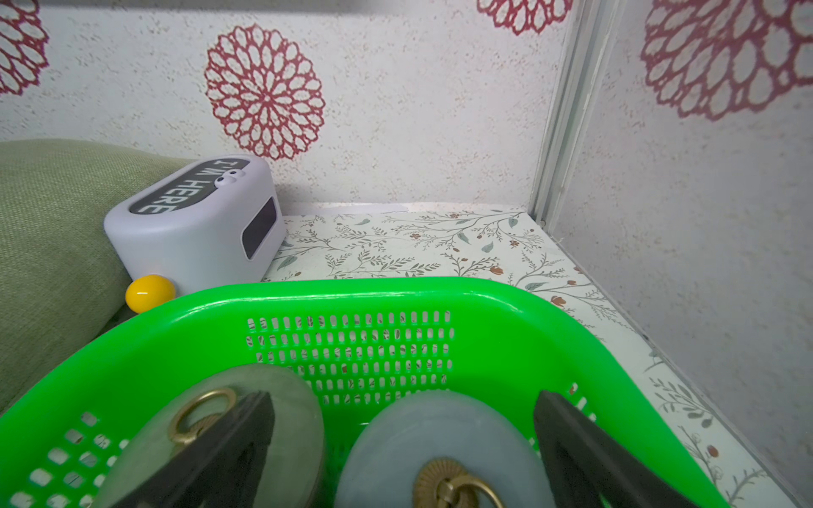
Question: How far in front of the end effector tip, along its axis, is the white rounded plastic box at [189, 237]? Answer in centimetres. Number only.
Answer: 15.3

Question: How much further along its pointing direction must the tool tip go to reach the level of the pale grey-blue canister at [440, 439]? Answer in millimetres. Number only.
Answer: 6

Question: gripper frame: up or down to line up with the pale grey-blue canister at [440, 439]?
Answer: down

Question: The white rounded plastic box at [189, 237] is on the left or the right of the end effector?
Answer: left

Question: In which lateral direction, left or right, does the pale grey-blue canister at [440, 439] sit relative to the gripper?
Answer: right

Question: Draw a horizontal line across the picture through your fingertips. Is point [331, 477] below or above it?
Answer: below

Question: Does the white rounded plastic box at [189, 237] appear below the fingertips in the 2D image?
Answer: no

